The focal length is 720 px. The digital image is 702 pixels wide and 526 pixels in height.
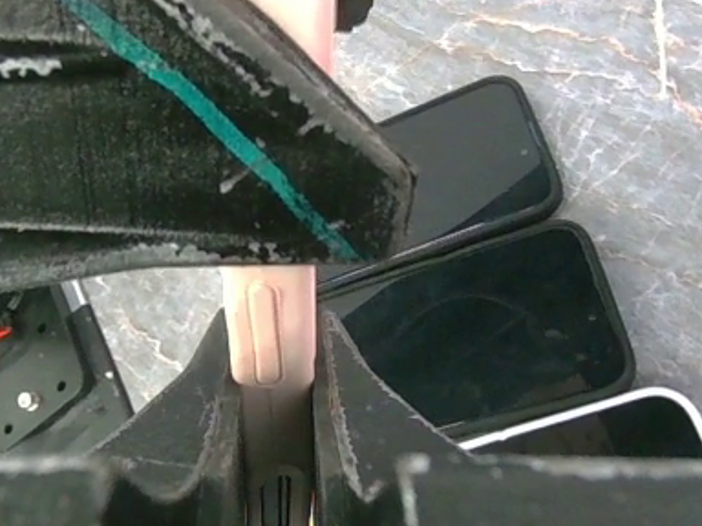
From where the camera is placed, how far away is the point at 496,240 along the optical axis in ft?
1.025

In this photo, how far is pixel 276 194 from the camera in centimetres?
7.6

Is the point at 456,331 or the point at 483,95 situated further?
the point at 483,95

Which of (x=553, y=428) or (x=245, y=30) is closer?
(x=245, y=30)

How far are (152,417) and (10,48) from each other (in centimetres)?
4.8

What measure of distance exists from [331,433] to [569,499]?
5.5 cm

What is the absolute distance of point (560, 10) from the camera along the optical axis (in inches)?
13.75

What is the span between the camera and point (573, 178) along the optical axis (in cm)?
32.0

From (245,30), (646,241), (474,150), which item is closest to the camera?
(245,30)

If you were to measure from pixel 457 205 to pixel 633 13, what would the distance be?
0.403ft

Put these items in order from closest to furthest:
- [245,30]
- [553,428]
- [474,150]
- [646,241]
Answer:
[245,30], [553,428], [646,241], [474,150]

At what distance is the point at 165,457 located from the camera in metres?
0.076

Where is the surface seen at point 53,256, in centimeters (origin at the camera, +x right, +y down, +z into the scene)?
(-3.2, -0.1, 7.5)

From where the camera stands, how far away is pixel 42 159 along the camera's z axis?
0.070m

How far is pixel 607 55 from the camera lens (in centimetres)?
33.2

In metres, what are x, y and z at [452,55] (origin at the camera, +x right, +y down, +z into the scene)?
(0.051, -0.106, 0.364)

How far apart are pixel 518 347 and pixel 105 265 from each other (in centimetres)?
23.8

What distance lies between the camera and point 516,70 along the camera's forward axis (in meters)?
0.347

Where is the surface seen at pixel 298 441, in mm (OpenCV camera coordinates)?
(-8, 26, 105)

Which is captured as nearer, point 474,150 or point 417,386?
point 417,386

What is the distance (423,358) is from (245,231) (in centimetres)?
23.7

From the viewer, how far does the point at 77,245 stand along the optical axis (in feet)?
0.248
